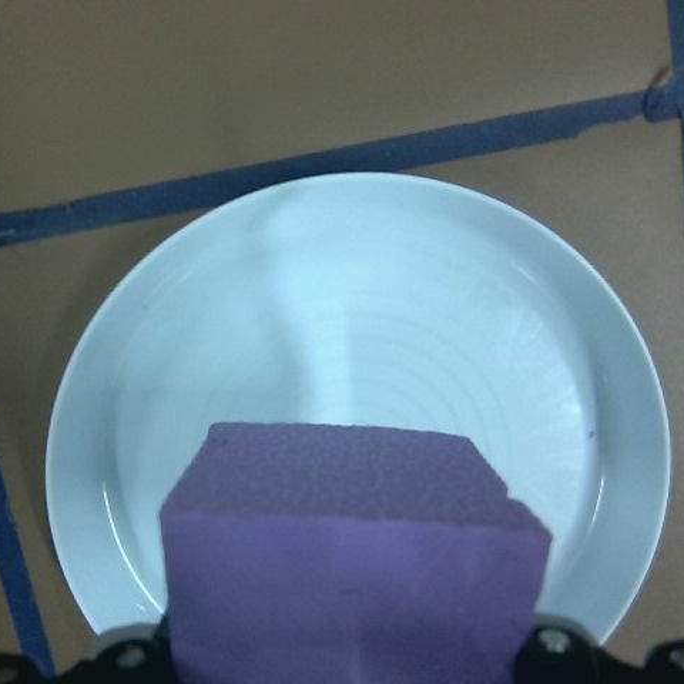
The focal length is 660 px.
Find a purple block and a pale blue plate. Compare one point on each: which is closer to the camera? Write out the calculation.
Purple block: pixel (349, 527), depth ≈ 10.2 cm
Pale blue plate: pixel (364, 314), depth ≈ 20.7 cm
Comparison: 10.2 < 20.7
Closer to the camera: purple block
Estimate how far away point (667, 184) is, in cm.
20.3
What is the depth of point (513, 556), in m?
0.103
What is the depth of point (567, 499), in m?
0.218
